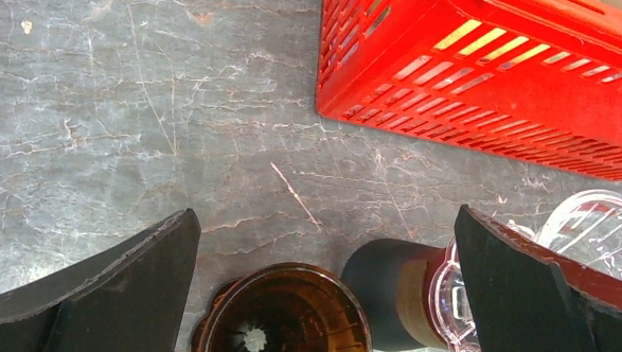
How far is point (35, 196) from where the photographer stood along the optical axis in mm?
310

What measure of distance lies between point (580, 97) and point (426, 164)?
6.55 inches

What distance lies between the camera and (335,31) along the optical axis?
0.36 metres

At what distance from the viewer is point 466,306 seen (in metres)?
0.26

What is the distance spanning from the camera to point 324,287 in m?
0.29

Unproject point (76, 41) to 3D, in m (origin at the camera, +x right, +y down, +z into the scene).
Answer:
(-0.172, -0.099, 0.341)

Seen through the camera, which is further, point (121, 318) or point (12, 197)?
point (12, 197)

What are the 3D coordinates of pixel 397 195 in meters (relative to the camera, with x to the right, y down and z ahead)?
(0.079, 0.018, 0.413)

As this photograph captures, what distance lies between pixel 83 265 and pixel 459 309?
0.21 metres

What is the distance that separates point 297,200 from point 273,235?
0.04 m

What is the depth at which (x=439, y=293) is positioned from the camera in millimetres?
264

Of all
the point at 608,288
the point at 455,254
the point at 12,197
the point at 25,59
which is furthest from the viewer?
the point at 25,59

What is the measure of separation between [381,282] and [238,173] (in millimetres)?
138

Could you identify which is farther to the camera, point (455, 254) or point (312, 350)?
point (312, 350)

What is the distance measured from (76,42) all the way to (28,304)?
1.028ft

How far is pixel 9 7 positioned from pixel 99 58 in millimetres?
67

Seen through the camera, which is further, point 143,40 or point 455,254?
point 143,40

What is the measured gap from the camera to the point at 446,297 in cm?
26.1

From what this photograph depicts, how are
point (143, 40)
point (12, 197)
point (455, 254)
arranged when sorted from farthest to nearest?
point (143, 40) > point (12, 197) > point (455, 254)

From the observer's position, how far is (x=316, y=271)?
0.28 m

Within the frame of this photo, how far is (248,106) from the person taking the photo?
0.38 metres

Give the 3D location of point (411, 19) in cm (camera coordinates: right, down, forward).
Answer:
(5.1, -7.9, 22.7)

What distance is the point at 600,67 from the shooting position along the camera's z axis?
241mm
